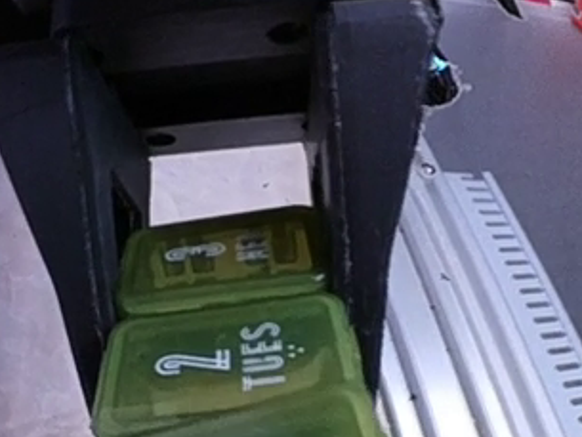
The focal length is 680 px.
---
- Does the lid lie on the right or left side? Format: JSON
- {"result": "left"}
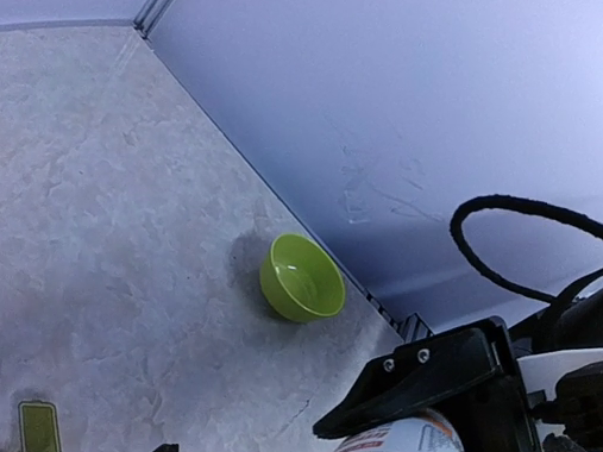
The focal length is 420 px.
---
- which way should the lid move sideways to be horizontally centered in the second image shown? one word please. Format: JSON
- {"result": "right"}
